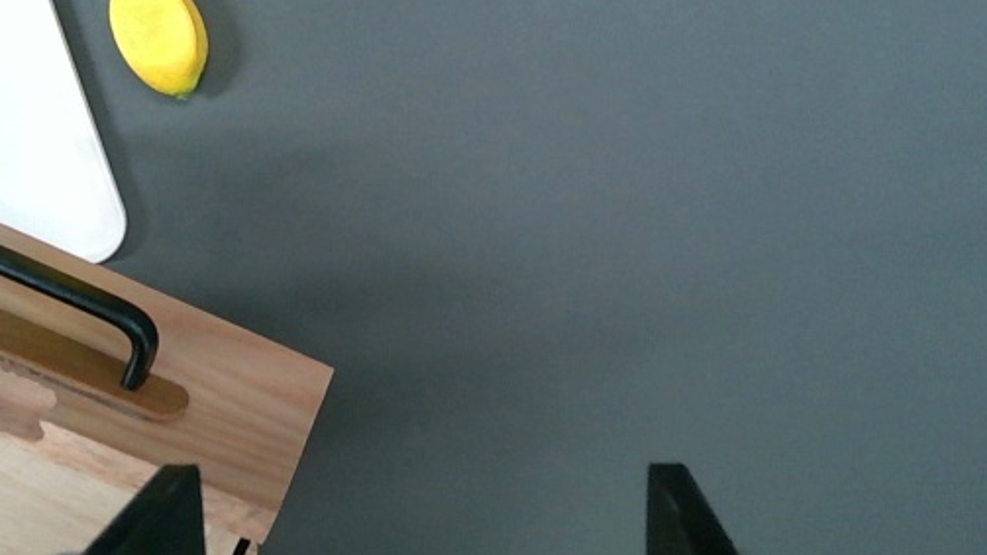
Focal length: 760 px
sideways move needed to align with the yellow lemon at pixel (157,32)? Don't use digits.
left nineteen centimetres
To point my fingers straight at the yellow lemon at pixel (157,32), up or down in my image?
up
How far does the arm still need to advance before the fingertips are even with the yellow lemon at pixel (157,32)? Don't use digits.
thirty-six centimetres
